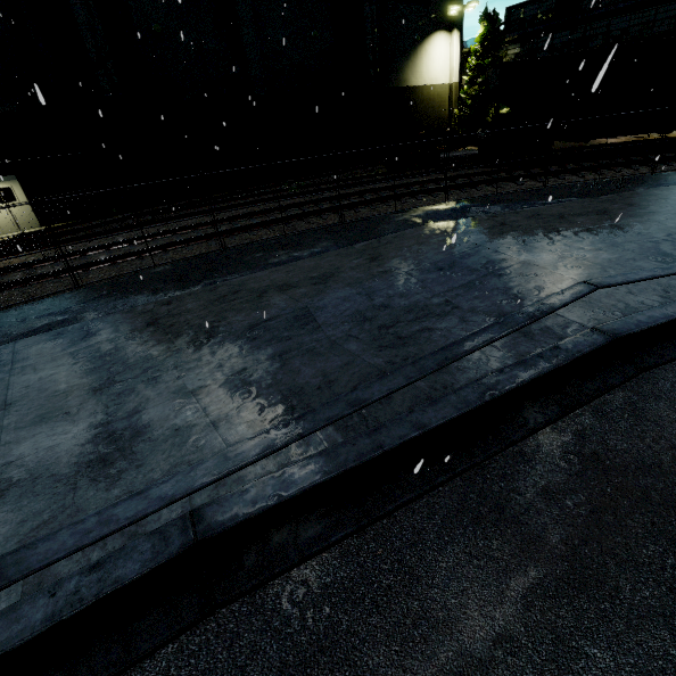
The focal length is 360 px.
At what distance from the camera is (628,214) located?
8700 millimetres

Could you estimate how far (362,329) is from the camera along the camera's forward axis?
5.43 metres

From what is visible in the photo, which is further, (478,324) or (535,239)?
(535,239)

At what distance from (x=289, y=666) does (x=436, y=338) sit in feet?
12.2

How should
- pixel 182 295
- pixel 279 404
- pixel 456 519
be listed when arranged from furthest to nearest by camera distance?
pixel 182 295
pixel 279 404
pixel 456 519

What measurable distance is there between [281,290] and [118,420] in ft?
12.1

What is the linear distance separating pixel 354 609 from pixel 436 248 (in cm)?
717

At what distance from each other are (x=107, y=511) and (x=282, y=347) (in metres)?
2.73

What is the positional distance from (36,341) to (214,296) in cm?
305

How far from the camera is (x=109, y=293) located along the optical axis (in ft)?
28.8

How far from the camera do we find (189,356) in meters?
5.36

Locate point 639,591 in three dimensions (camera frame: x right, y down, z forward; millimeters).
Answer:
(2025, 1696, 2457)

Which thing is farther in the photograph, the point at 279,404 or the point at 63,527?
the point at 279,404

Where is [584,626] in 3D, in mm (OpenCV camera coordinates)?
(1571, 1830, 2340)

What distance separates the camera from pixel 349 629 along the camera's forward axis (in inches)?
98.2

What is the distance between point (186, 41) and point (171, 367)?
2267 cm

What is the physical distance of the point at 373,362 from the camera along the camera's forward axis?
4.66 meters

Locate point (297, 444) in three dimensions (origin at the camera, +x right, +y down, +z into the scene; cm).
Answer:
(-39, 105, 364)

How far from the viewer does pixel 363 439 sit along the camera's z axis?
355 cm

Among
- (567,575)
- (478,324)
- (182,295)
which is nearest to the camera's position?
(567,575)

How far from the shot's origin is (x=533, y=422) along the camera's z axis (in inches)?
147

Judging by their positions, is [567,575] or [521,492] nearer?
[567,575]

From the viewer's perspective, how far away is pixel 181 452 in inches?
147
